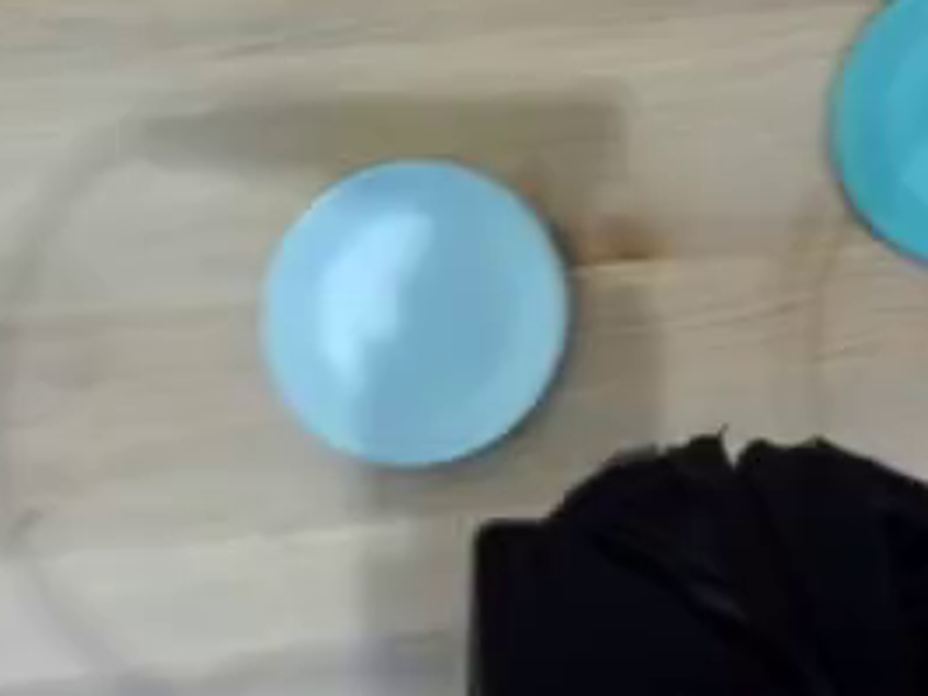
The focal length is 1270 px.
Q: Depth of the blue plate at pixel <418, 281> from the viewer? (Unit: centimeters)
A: 49.1 cm
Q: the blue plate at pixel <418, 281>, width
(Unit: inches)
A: 4.6 in
